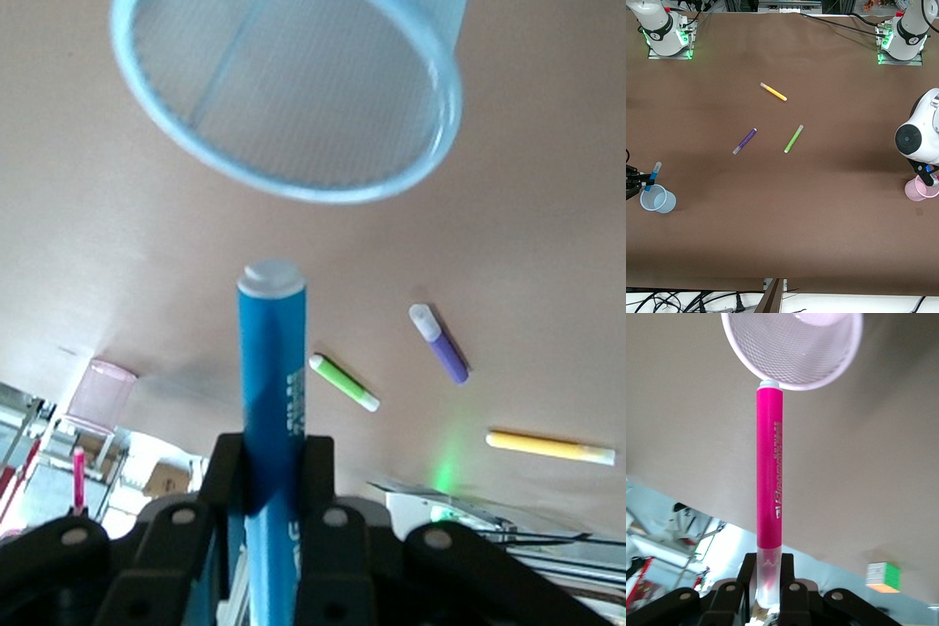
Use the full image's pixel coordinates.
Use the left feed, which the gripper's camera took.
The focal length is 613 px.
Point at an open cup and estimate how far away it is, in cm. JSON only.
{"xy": [298, 58], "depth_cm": 19.2}
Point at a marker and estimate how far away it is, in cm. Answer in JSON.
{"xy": [273, 374], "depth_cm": 13.5}
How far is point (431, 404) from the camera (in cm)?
66.3
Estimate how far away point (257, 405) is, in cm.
13.8
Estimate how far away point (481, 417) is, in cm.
65.2
